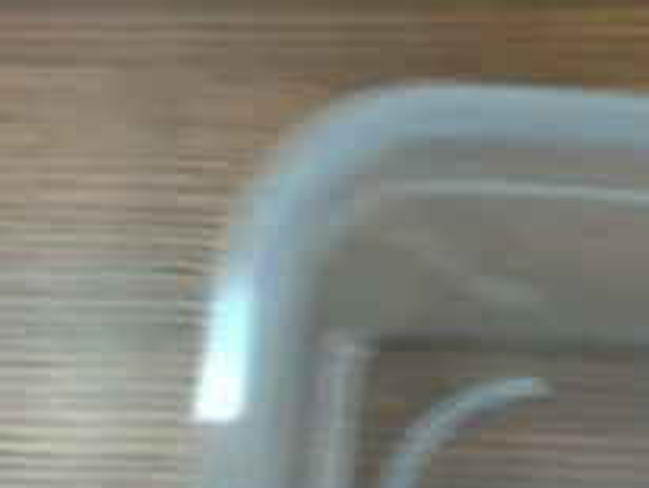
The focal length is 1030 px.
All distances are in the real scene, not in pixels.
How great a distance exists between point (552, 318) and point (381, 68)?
5.6 centimetres

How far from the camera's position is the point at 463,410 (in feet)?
0.595

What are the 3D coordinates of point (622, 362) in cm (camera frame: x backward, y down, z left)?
(-18.3, 2.2, -5.4)

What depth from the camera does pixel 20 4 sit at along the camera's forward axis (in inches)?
7.70

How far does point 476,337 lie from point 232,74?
6.5cm

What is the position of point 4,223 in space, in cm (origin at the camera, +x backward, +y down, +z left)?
(-18.8, -0.3, 5.7)

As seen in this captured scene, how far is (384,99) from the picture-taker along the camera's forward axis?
7.55 inches

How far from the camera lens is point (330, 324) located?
0.184 metres

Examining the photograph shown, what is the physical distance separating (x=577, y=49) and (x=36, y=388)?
11.6cm

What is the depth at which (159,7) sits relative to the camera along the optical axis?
0.641 feet

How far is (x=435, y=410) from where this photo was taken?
0.181 metres

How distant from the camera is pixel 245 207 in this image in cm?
18.8

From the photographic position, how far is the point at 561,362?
183 mm

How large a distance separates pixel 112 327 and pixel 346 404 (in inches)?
1.72

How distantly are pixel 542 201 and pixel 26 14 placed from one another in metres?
0.100

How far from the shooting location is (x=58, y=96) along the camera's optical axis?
0.631 feet

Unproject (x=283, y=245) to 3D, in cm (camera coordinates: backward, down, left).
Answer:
(-18.7, 0.1, 0.7)
